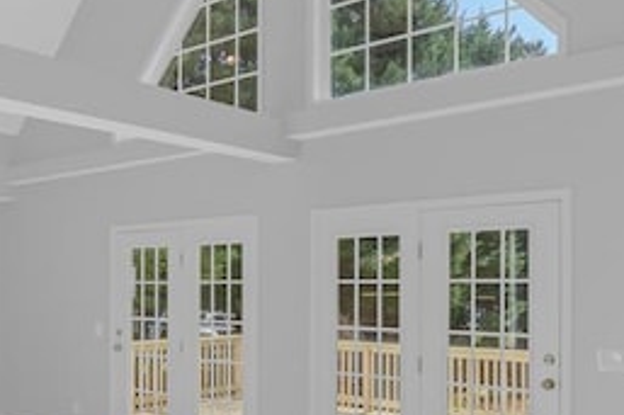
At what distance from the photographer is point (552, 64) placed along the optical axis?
417 centimetres

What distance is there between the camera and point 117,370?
6674 millimetres

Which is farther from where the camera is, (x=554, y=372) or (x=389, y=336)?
(x=389, y=336)

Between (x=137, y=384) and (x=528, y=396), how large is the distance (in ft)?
12.2

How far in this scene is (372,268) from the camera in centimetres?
502

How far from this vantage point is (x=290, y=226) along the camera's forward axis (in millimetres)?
5465

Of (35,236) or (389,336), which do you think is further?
(35,236)

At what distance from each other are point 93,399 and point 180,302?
1539mm

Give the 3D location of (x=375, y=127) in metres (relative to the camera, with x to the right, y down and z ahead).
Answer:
(0.42, -0.51, 5.02)

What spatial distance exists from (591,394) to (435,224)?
1414mm

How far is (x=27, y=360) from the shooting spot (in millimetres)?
7624

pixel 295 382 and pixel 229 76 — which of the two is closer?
pixel 295 382

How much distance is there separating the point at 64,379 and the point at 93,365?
20.6 inches

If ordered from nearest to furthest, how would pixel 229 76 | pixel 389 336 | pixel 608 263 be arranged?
pixel 608 263 < pixel 389 336 < pixel 229 76

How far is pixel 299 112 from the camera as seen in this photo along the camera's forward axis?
5.36 m

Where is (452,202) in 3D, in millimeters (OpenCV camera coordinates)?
(871, -15, 4599)

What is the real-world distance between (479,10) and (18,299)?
18.4ft

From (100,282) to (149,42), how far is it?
2.21 meters

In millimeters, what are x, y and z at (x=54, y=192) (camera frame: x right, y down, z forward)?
(-2564, -114, 7559)

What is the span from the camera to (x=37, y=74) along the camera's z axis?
12.8 ft

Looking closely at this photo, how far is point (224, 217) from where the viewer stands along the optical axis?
591cm

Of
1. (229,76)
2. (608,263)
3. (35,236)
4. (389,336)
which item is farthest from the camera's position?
(35,236)

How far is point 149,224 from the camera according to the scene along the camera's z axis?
255 inches
